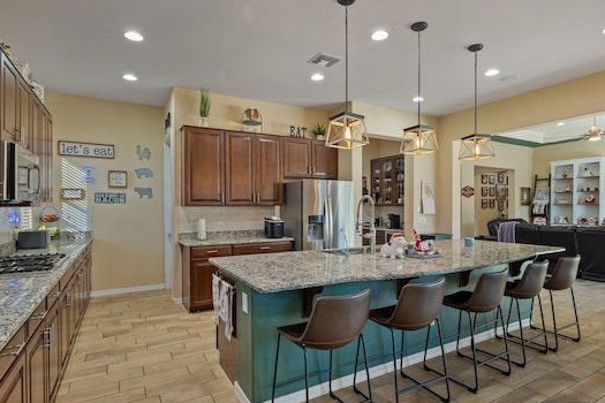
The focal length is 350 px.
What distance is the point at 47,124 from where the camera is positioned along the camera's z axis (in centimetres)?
392

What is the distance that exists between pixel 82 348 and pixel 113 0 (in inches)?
120

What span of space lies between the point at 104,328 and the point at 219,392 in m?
2.07

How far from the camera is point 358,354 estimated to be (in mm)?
2597

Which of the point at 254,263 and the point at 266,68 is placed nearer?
the point at 254,263

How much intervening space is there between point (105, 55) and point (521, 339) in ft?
16.2

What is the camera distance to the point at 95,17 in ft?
10.0

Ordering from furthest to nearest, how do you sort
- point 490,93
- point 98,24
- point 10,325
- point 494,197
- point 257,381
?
1. point 494,197
2. point 490,93
3. point 98,24
4. point 257,381
5. point 10,325

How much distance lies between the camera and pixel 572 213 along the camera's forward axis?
29.4ft

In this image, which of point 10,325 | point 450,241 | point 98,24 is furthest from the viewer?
point 450,241

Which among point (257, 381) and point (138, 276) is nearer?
point (257, 381)

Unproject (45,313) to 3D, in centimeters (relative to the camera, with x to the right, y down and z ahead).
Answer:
(-146, 64, 203)

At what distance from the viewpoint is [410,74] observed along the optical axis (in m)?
4.30

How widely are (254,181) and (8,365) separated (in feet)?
12.6

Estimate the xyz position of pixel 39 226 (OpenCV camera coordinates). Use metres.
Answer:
(-3.43, 0.33, 4.70)

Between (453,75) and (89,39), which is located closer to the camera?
(89,39)

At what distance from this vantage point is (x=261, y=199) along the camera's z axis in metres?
5.14

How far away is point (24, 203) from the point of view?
2852 mm

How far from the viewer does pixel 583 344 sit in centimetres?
320

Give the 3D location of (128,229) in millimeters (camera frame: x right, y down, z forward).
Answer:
(-2644, 439, 5422)

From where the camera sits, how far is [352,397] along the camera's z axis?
7.91 ft

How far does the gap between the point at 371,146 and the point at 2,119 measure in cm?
711

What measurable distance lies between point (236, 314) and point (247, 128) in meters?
3.34
